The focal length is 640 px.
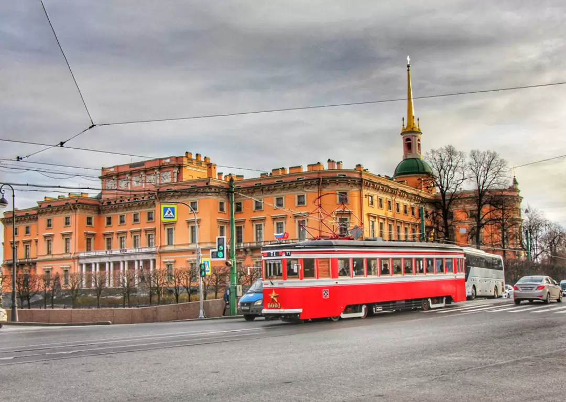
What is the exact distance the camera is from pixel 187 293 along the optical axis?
207ft

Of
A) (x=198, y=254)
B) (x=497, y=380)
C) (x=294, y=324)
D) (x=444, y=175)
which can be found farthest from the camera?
(x=444, y=175)

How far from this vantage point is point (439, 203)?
65562mm

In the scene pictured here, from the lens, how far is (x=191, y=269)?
59.8m

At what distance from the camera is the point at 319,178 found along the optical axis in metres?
78.1

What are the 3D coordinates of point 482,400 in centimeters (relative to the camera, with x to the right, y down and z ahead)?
(264, 263, 845)

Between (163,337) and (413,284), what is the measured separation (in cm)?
1348

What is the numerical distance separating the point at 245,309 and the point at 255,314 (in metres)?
0.51

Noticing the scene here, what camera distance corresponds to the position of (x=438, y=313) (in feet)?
89.1

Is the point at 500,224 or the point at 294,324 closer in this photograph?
the point at 294,324

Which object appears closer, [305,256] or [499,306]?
[305,256]

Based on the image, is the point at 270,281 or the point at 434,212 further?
the point at 434,212

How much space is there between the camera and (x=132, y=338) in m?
19.0

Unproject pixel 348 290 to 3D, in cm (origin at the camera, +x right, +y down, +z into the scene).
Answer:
(254, 346, 2484)

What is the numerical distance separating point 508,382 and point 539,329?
30.5 feet

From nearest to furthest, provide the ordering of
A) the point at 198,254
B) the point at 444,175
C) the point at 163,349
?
the point at 163,349 → the point at 198,254 → the point at 444,175

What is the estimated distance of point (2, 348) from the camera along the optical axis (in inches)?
642

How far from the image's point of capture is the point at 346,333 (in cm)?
1816

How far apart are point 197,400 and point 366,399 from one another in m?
2.27

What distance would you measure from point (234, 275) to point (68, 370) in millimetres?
21015

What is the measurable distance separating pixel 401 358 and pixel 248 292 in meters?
17.0

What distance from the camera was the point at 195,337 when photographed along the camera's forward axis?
1873cm

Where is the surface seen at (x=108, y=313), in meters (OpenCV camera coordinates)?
(-8.89, 5.72, 32.62)
